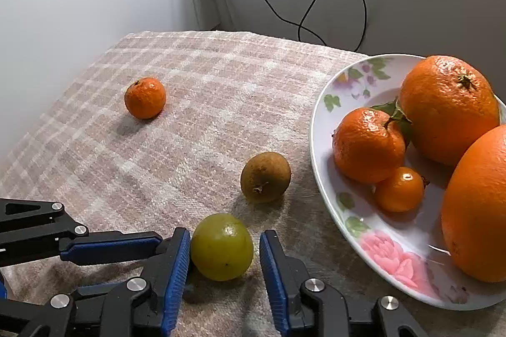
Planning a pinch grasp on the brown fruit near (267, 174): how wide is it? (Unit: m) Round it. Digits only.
0.03
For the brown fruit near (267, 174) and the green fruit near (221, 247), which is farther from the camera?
brown fruit
